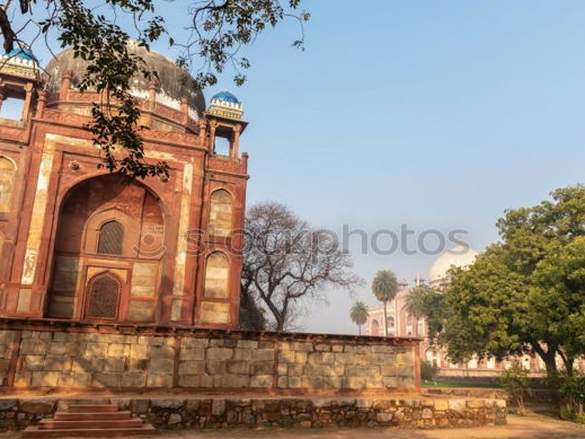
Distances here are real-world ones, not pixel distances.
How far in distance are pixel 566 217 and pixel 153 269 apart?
73.8 feet

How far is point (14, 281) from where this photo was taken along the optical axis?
1884cm

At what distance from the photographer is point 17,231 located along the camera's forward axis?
64.1ft

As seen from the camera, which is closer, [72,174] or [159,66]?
[72,174]

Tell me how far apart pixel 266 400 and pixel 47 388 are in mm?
5795

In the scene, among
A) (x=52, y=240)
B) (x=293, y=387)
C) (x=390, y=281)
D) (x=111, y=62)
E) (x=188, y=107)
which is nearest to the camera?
(x=111, y=62)

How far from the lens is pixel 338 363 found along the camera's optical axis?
14.7 meters

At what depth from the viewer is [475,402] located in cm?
1329

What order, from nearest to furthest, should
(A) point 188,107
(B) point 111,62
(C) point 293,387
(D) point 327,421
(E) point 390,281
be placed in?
(B) point 111,62
(D) point 327,421
(C) point 293,387
(A) point 188,107
(E) point 390,281

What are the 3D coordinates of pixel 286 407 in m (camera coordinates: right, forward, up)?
(-0.14, 11.61, -4.82)

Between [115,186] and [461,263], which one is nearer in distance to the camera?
[115,186]

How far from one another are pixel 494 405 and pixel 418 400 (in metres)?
2.62

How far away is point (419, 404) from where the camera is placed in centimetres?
1263

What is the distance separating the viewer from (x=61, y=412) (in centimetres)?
997

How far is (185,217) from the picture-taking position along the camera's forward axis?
72.9ft

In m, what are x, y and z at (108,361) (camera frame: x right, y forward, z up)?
(-5.04, 12.62, -3.91)

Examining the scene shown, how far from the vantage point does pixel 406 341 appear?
1564 cm

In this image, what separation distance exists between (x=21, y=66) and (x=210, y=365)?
1817cm

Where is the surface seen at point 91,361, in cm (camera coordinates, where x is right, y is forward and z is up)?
(-546, 1253, -388)

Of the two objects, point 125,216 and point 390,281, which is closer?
point 125,216

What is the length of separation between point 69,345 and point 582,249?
17716mm

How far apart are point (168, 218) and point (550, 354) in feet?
68.1

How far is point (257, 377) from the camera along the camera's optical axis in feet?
44.9
